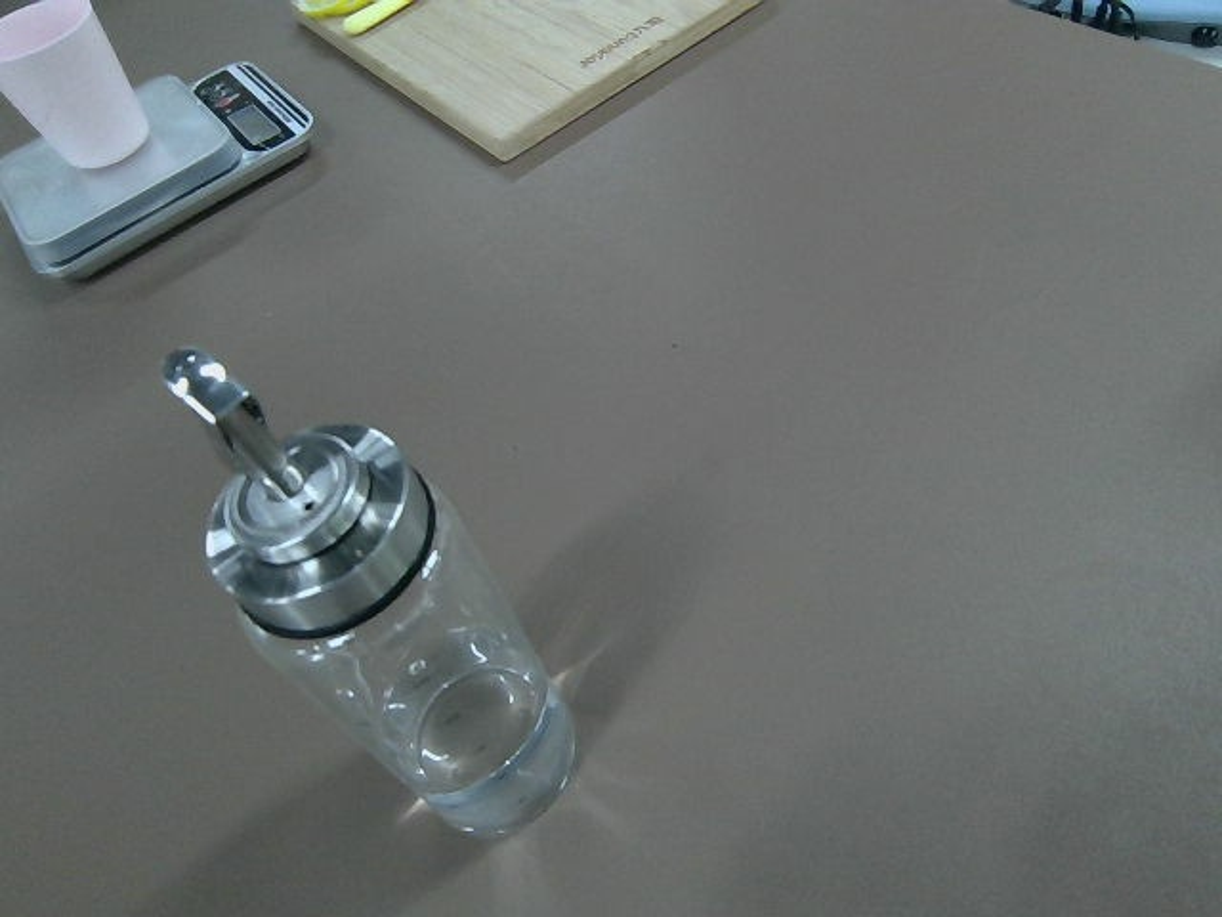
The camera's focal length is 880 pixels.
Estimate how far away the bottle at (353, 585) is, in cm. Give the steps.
True size ≈ 5.8 cm
Edges: (253, 643), (460, 524)
Apparent size = √((460 - 253)² + (643 - 524)²) = 239 px
Distance from the camera = focal length · true size / apparent size = 880 · 5.8 / 239 = 21.4 cm
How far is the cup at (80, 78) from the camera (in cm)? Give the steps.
True size ≈ 6.7 cm
Edges: (17, 110), (118, 60)
Apparent size = √((118 - 17)² + (110 - 60)²) = 113 px
Distance from the camera = focal length · true size / apparent size = 880 · 6.7 / 113 = 52.2 cm
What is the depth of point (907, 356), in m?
0.413
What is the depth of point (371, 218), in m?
0.559
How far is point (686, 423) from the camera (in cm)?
41.3
